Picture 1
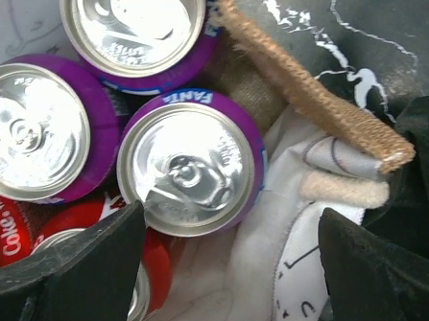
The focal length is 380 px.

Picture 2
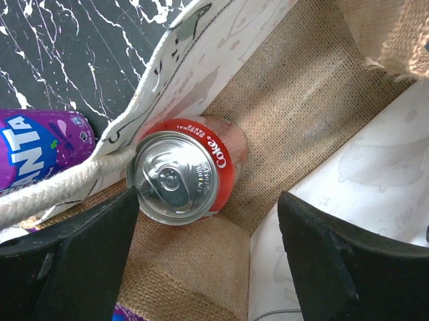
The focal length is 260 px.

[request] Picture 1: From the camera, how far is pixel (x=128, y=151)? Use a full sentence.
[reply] The distance between the lens and pixel (x=128, y=151) is 151 mm.
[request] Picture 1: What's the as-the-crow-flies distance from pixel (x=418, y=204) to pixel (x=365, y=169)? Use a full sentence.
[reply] Pixel (x=418, y=204) and pixel (x=365, y=169) are 35 mm apart.
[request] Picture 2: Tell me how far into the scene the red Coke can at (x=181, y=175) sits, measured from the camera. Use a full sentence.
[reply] The red Coke can at (x=181, y=175) has a depth from the camera of 141 mm.
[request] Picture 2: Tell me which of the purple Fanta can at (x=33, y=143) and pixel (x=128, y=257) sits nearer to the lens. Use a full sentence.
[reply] In the comparison between the purple Fanta can at (x=33, y=143) and pixel (x=128, y=257), the closer to the camera is pixel (x=128, y=257).
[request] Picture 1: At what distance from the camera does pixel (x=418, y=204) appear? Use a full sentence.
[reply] From the lens, pixel (x=418, y=204) is about 140 mm away.
